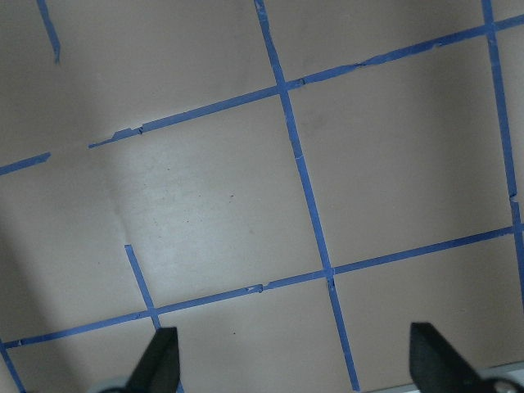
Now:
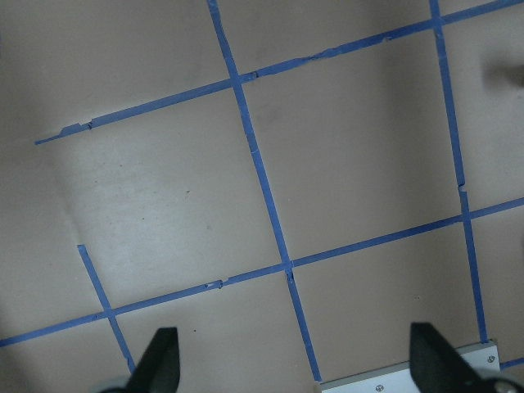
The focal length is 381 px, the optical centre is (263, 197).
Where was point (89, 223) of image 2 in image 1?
[137, 225]
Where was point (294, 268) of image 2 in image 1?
[335, 276]
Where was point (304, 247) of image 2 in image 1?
[346, 255]
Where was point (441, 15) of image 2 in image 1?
[495, 20]
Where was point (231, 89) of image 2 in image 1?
[277, 96]
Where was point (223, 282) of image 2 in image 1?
[264, 287]
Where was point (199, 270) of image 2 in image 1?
[240, 274]
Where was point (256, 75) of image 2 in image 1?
[303, 82]
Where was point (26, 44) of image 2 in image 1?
[84, 53]
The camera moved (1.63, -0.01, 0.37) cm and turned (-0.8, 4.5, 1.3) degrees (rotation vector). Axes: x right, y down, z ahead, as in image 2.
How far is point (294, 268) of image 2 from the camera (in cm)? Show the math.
In image 1: (335, 276)
Lens distortion: small
With the camera's turn undone = (335, 276) rotated by (0.8, -4.5, -1.3) degrees = (306, 268)
Disparity in x = 306 - 294 = 12 px
Pixels from centre = 306 - 263 = 43 px
Depth = (focal length × move right - pixels from centre × move ahead) / disparity = (381 × 1.63 - 43 × 0.37) / 12 = (621.03 - 15.91) / 12 = 605.12 / 12 = 50.4 cm
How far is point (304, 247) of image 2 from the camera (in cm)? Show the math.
In image 1: (346, 255)
Lens distortion: small
With the camera's turn undone = (346, 255) rotated by (0.8, -4.5, -1.3) degrees = (316, 247)
Disparity in x = 316 - 304 = 12 px
Pixels from centre = 316 - 263 = 53 px
Depth = (focal length × move right - pixels from centre × move ahead) / disparity = (381 × 1.63 - 53 × 0.37) / 12 = (621.03 - 19.61) / 12 = 601.42 / 12 = 50.1 cm
